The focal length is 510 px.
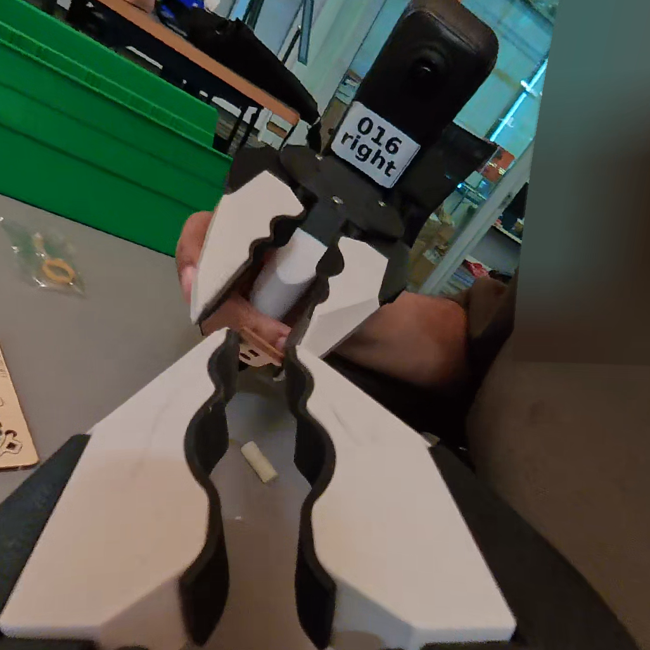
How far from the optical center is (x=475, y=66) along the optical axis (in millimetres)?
238

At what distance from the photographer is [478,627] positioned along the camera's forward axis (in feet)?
0.204

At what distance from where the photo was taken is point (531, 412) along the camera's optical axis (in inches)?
12.09

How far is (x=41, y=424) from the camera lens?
222 millimetres

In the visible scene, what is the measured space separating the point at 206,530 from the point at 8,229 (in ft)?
1.077

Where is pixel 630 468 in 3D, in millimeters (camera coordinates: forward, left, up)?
(244, -137, -68)

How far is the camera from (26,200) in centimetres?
38.8

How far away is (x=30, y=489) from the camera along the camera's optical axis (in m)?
0.076

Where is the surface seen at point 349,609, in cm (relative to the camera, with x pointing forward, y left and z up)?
(6.6, -0.3, -3.9)

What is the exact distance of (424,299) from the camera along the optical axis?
0.433 meters

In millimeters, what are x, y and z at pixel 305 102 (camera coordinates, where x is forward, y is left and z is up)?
(1672, 81, 662)

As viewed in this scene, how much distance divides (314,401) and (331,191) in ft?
0.558

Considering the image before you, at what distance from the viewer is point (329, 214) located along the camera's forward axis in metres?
0.249

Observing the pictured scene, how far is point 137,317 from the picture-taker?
0.346 m
